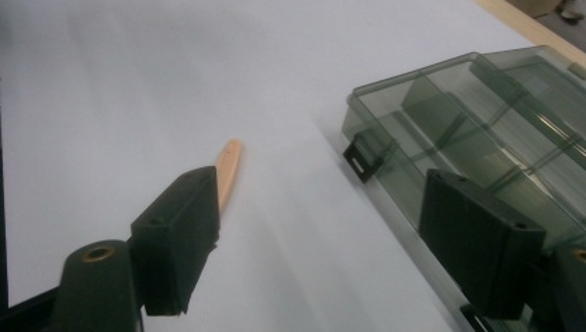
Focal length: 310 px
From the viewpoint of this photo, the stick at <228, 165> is 206 mm away.
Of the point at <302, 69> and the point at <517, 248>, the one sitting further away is the point at <302, 69>.
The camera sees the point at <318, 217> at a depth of 199 mm.
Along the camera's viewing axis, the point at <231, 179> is 202 mm out.
